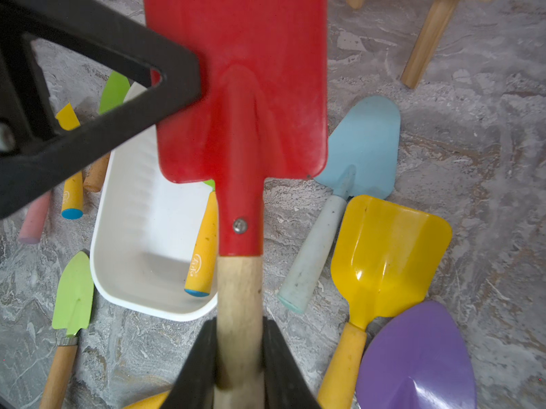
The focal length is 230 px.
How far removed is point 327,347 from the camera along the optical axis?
21.4cm

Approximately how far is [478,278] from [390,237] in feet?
0.22

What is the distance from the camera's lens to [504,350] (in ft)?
0.63

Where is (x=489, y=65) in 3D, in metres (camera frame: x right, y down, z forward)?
(0.190, -0.116, 0.232)

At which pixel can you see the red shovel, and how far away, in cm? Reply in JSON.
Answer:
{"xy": [239, 106], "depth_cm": 8.4}

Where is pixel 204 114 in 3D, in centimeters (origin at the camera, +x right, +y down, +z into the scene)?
(-2.7, -3.3, 8.6)

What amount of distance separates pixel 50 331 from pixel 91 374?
0.10 metres

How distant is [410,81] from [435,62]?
0.110ft

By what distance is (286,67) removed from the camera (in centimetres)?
8.8

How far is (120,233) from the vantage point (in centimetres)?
24.4

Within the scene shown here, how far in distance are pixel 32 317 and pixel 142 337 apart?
0.21 meters

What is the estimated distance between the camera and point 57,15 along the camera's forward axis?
0.06 m

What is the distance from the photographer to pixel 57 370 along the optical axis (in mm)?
243

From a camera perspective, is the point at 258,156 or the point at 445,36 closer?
the point at 258,156

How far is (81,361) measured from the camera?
266mm

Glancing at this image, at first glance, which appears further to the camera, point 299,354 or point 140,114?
point 299,354

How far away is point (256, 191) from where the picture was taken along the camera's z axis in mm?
87

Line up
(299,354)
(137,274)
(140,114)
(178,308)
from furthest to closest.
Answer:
(137,274) > (299,354) > (178,308) > (140,114)
